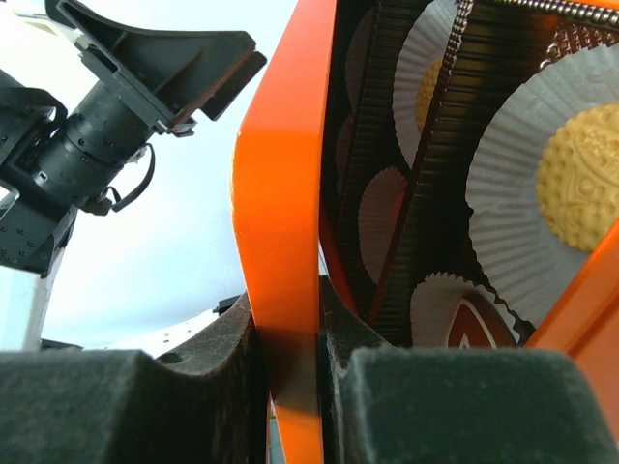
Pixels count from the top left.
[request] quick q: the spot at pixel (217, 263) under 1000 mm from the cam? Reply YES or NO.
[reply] YES
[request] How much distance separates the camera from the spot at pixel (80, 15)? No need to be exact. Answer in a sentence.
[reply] The distance between the camera and the spot at pixel (80, 15) comes out to 247 mm.
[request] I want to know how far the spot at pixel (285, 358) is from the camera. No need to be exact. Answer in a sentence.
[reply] Relative to the camera, the spot at pixel (285, 358) sits at a depth of 97 mm.
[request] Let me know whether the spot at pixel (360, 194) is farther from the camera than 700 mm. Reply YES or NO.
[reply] NO
